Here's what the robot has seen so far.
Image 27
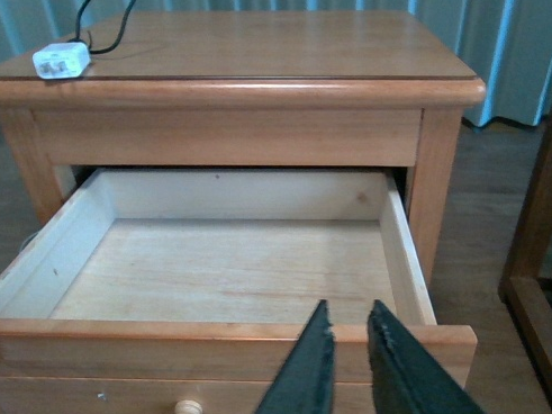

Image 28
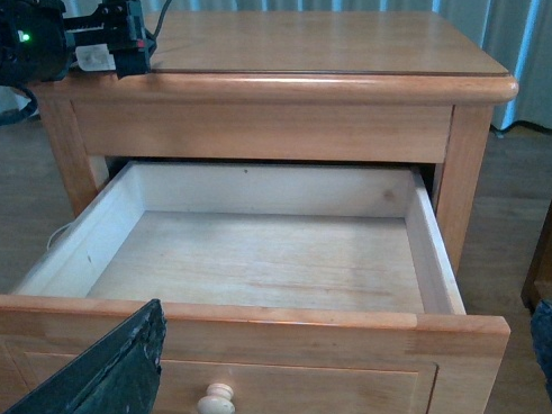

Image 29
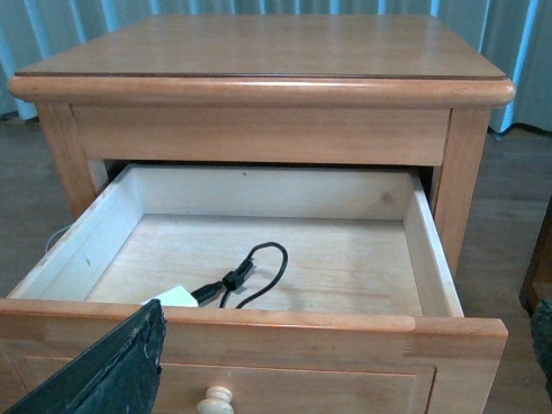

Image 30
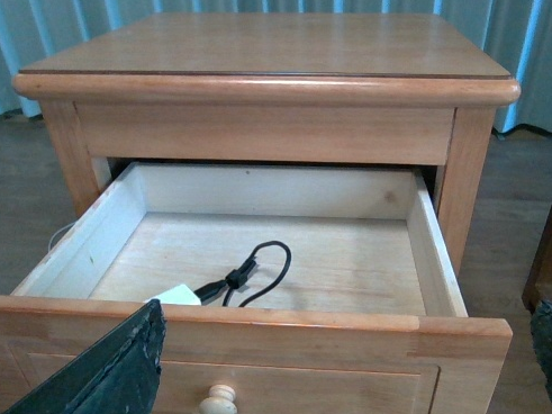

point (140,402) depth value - 8.7 centimetres
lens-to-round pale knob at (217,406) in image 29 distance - 29.8 centimetres
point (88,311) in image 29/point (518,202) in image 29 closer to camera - point (88,311) in image 29
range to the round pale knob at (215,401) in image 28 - 29.7 centimetres
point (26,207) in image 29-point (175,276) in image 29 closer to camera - point (175,276) in image 29
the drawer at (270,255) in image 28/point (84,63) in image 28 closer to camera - point (84,63) in image 28
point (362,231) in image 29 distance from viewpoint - 52.5 centimetres
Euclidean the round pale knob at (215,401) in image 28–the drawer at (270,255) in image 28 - 21.2 centimetres
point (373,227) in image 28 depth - 52.5 centimetres
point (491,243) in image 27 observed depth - 96.0 centimetres
